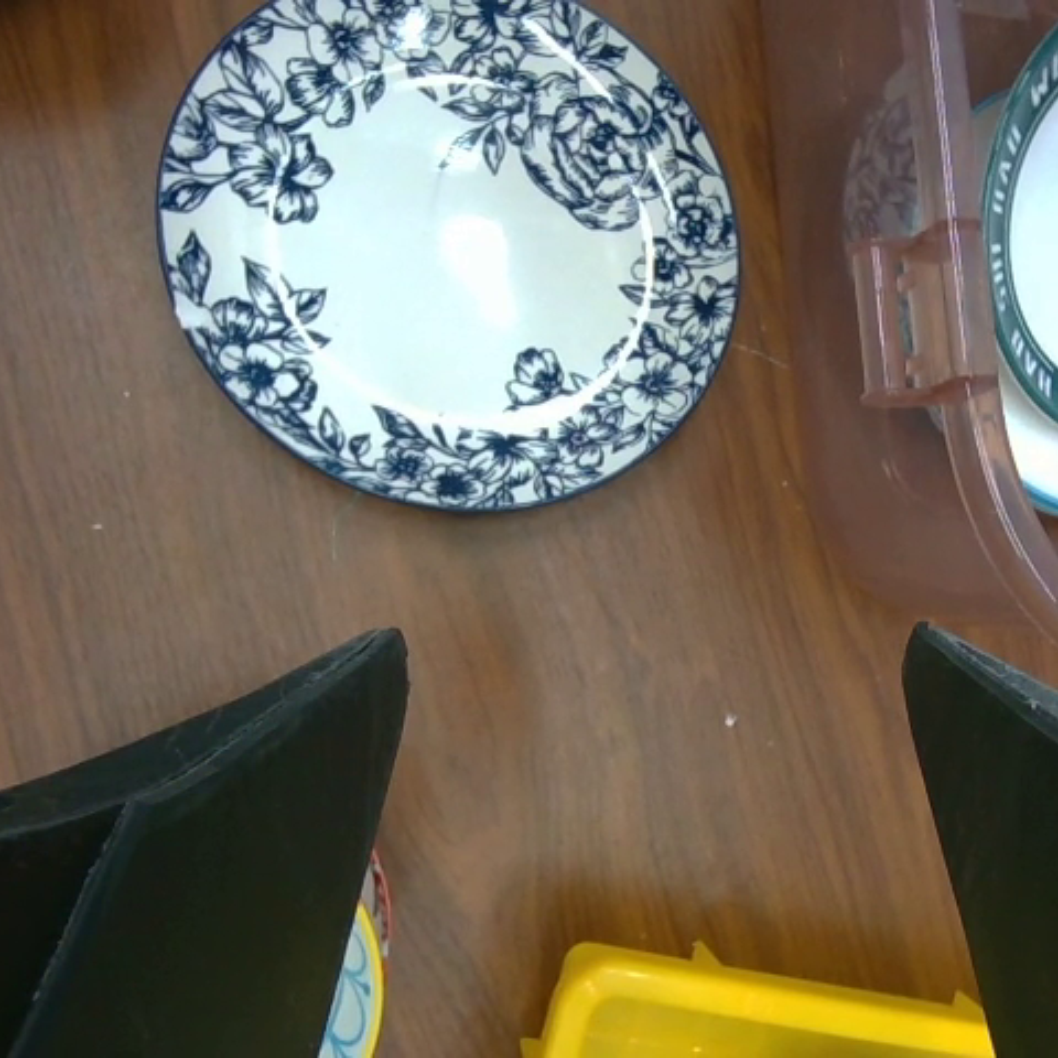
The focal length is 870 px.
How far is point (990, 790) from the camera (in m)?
0.111
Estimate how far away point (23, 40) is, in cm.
31.1
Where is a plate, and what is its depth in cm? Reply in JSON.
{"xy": [450, 221], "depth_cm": 34.2}
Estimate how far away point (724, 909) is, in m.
0.359
